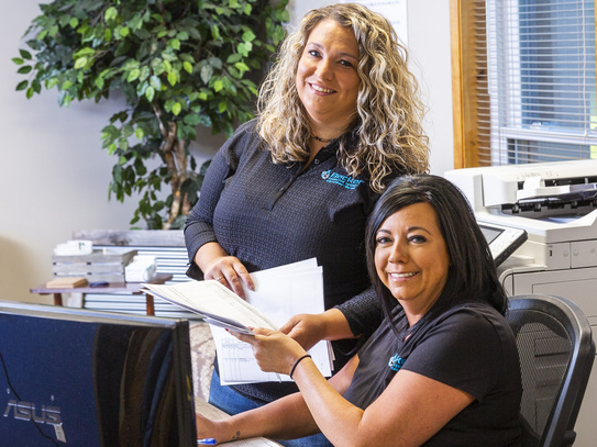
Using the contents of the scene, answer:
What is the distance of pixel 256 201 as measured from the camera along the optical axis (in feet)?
8.23

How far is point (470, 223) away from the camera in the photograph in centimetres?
200

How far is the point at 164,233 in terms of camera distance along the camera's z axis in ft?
16.2

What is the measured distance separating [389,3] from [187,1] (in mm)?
928

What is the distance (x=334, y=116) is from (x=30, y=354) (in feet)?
3.56

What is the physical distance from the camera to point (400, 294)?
1992 millimetres

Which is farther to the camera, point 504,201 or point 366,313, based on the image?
point 504,201

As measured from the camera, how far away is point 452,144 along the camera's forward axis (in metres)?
4.32

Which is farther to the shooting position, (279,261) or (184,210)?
(184,210)

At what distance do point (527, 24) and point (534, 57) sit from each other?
0.12 metres

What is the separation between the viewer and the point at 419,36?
176 inches

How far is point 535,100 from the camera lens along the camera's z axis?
13.3 feet

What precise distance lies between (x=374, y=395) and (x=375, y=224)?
0.99 feet

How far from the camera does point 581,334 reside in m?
2.06

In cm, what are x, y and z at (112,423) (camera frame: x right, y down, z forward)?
(-23, 25, 148)

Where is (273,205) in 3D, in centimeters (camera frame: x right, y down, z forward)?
(-5, -4, 248)

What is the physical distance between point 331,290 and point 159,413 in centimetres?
102

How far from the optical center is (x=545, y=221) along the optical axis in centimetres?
307

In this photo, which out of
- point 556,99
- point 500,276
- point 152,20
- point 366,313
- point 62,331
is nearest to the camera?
point 62,331

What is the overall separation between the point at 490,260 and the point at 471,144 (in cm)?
230

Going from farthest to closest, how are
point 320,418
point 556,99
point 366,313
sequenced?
point 556,99 → point 366,313 → point 320,418

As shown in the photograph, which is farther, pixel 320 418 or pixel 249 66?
pixel 249 66

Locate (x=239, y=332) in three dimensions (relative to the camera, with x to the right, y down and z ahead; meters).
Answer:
(-0.10, 0.18, 1.98)
